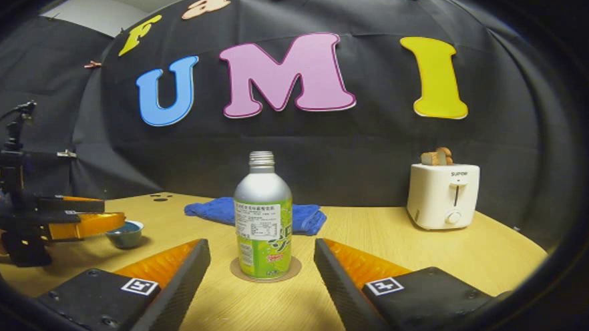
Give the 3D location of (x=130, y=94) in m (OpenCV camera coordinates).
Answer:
(-0.687, -0.354, 0.666)

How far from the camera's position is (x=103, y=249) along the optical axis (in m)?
0.227

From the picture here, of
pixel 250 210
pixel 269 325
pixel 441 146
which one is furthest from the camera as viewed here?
pixel 441 146

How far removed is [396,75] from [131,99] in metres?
0.976

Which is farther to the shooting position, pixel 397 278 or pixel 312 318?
pixel 312 318

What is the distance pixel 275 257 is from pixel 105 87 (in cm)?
119.5

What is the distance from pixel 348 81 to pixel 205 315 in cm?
58.2

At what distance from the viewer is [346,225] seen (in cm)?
43.6

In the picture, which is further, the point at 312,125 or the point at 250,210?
the point at 312,125

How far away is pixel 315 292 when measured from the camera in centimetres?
20.5

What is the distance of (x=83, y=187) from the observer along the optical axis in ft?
2.212

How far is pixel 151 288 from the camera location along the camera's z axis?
0.063 metres

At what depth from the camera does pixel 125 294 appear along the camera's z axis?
5.2cm

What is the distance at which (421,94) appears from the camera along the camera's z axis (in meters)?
0.451

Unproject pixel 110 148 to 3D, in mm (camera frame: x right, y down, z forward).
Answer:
(-884, -96, 749)

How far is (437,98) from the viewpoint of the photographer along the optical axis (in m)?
0.436

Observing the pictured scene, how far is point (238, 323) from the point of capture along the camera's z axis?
0.476 feet

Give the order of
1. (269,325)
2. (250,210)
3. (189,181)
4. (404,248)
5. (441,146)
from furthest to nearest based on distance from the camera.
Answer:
1. (189,181)
2. (441,146)
3. (404,248)
4. (250,210)
5. (269,325)

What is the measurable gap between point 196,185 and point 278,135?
1.185 ft

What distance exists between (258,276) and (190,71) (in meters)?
0.688

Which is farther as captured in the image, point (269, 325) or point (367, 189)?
point (367, 189)

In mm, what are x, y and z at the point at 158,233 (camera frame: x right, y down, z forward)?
(-275, 164, 355)

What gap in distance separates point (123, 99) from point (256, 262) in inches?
38.10
